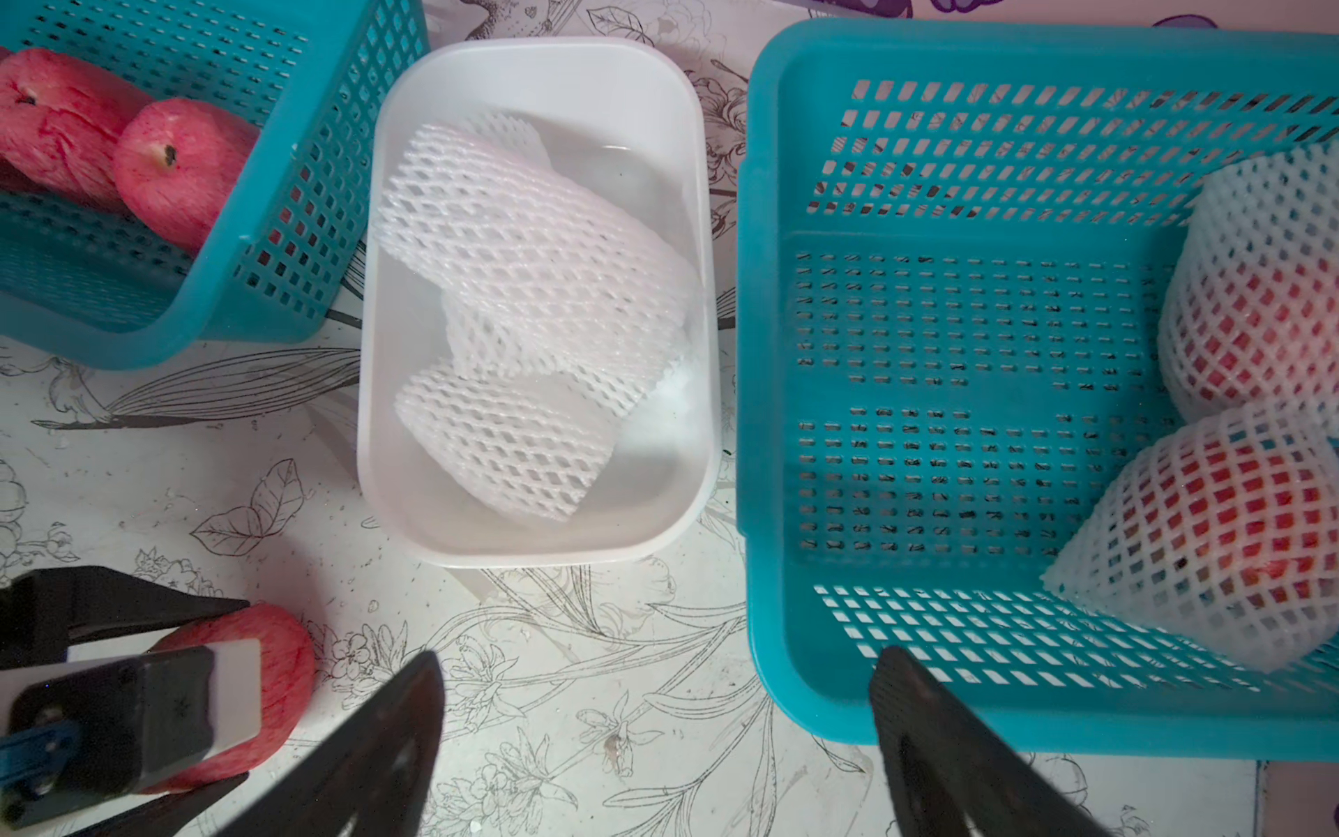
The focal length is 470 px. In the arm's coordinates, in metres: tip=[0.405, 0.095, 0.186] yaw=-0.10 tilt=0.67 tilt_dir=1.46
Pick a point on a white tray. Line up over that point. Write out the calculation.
White tray: at (535, 50)
Spot straight below the gripper: (658, 575)
Gap right in the image ≈ -0.066 m
Gap up in the image ≈ 0.247 m
Image right, in the arm's axes = (cos(yaw), sin(yaw)) = (cos(-0.10), sin(-0.10)) = (0.995, -0.100)
Image up, in the arm's axes = (-sin(yaw), cos(yaw)) = (0.100, 0.995)
Move = gap right * image right + gap up * image up = -0.066 * (0.995, -0.100) + 0.247 * (0.100, 0.995) = (-0.041, 0.252) m
Goal = tip + move = (0.405, 0.095) + (-0.041, 0.252) = (0.364, 0.347) m
Distance to move = sqrt((-0.041)^2 + 0.252^2) = 0.255 m
Lined up before the move (within 0.02 m)? 0.255 >= 0.02, so no
